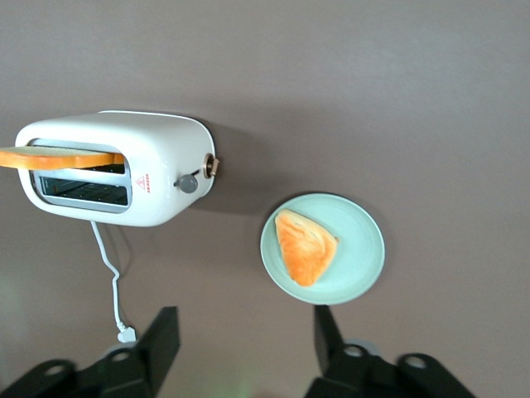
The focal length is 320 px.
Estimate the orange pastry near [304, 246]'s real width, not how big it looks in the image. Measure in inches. 4.2 inches
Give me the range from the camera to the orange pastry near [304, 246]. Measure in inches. 19.4 inches
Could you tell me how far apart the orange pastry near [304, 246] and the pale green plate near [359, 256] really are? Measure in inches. 4.0 inches
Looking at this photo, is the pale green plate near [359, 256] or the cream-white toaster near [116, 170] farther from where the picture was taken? the pale green plate
